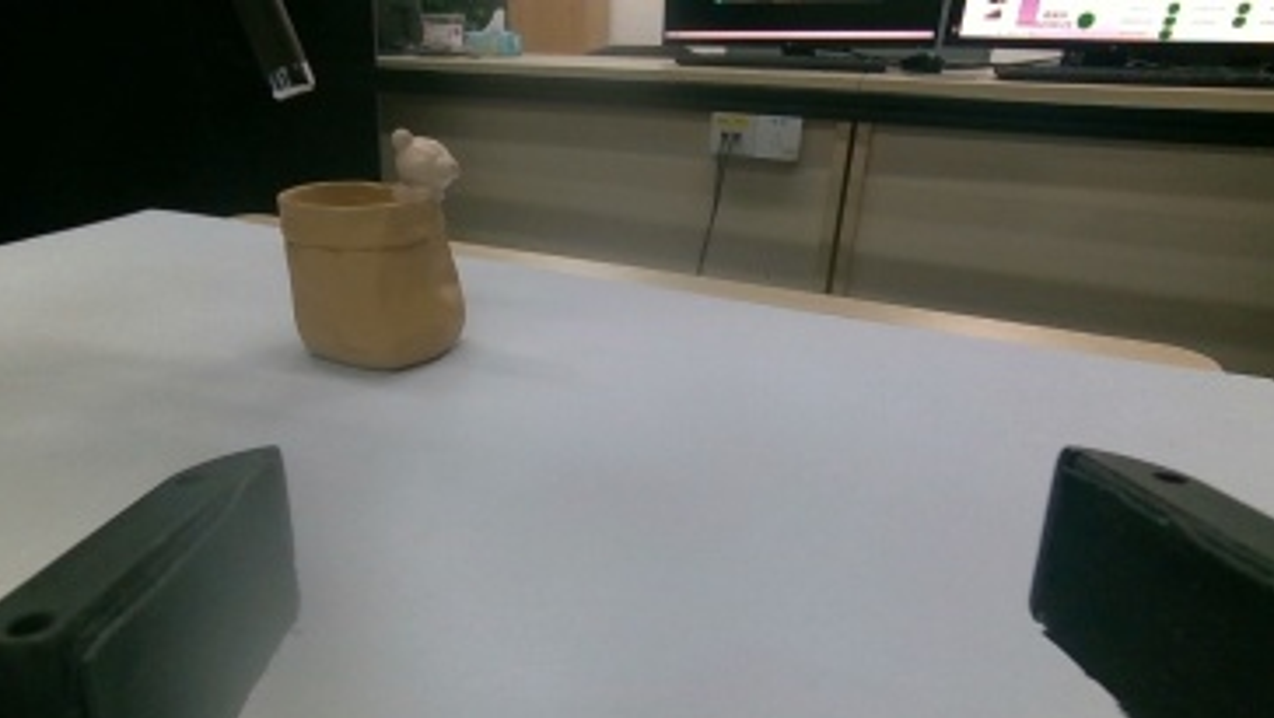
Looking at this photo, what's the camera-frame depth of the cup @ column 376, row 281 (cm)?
That's 34.5 cm.
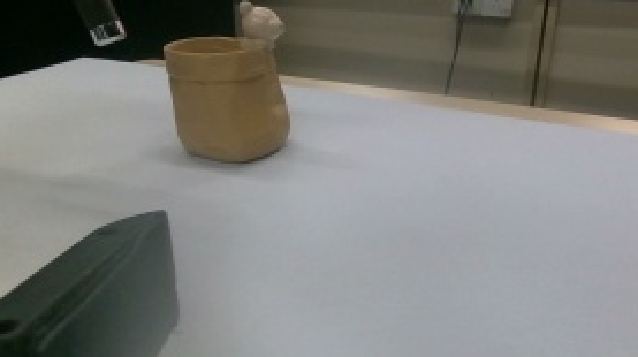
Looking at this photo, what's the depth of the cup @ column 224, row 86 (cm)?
That's 33.5 cm.
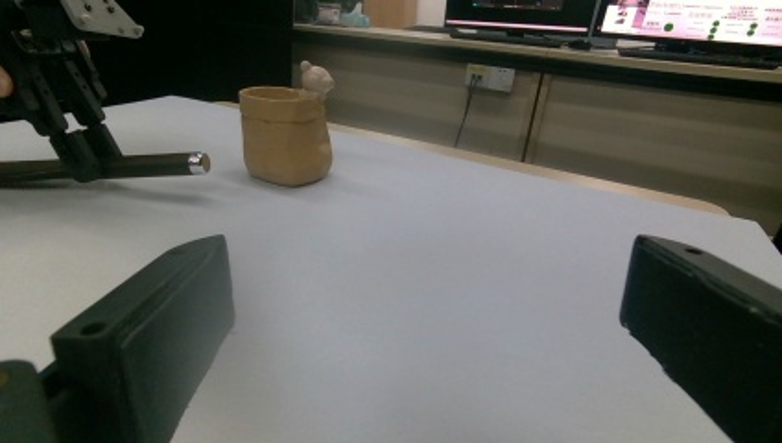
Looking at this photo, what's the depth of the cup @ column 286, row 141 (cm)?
That's 34.8 cm.
